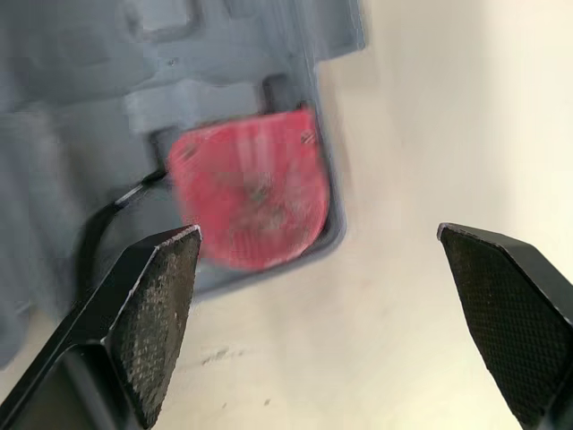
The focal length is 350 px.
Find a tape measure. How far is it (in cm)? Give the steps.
Location: (255, 202)
Endpoints: (236, 120), (266, 267)
Size in the image = sqrt((266 - 236)**2 + (267 - 120)**2) = 150 px
True size ~ 6.0 cm
Distance = focal length * true size / size in the image = 350 * 6.0 / 150 = 14.0 cm
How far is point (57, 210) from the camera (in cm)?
12.9
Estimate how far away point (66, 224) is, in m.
0.13
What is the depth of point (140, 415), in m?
0.06
